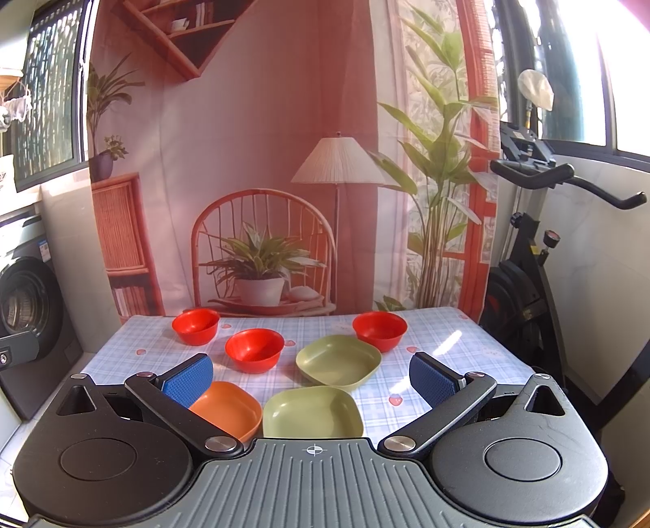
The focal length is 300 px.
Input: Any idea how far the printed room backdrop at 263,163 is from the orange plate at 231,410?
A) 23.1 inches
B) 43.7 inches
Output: A)
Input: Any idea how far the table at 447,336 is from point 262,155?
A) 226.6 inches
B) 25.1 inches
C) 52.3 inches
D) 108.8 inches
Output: B)
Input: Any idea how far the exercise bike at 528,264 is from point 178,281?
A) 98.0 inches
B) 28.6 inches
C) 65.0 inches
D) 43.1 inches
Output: D)
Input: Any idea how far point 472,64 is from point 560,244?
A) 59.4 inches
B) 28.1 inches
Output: B)
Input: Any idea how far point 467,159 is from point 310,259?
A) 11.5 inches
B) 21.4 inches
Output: B)
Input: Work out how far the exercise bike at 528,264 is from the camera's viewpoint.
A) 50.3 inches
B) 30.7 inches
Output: B)
